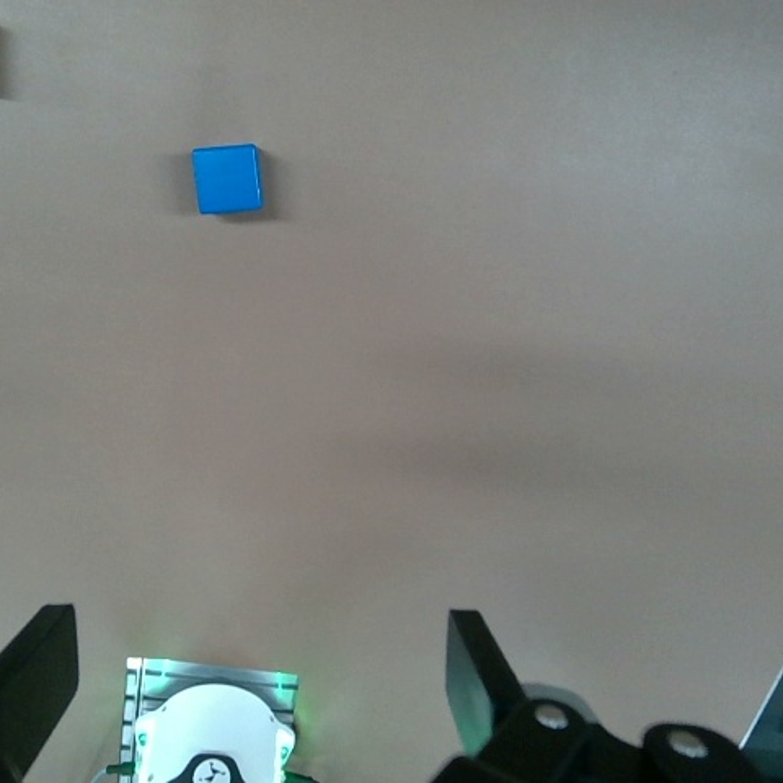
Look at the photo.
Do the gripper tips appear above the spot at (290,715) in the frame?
Yes.
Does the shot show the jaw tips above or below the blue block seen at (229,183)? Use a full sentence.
In the shot, the jaw tips are below the blue block seen at (229,183).
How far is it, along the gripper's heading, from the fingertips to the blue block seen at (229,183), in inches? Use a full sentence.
Along where the gripper points, the separation between its tips and the blue block seen at (229,183) is 14.1 inches.
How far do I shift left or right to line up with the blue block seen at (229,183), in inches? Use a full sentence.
Measured sideways from the fingers, the position of the blue block seen at (229,183) is 2.0 inches to the left.
